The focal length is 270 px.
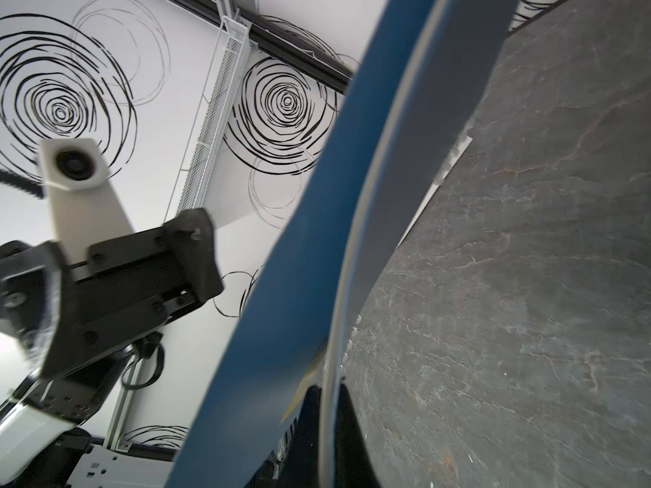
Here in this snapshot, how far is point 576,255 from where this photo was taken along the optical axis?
198 mm

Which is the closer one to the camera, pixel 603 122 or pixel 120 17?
pixel 603 122

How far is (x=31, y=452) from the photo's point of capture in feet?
0.99

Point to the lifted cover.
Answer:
(307, 253)

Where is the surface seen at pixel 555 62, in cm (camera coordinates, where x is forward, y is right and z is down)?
(26.8, 22.8, -16.8)

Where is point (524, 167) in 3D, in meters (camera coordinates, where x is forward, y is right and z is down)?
(0.263, 0.193, -0.069)

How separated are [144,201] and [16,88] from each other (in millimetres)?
306

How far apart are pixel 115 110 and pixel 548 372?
829mm

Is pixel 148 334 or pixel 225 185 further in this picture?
pixel 225 185

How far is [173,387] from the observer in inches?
28.67

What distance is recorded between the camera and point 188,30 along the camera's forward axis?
1.990ft

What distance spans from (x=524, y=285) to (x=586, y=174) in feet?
0.30

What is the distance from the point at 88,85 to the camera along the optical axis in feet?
1.93

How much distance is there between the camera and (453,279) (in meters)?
0.30

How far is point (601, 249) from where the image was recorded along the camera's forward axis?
186 mm

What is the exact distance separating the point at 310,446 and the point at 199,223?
0.15 metres

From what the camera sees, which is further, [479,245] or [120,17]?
[120,17]

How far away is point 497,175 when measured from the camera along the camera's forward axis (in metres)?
0.29
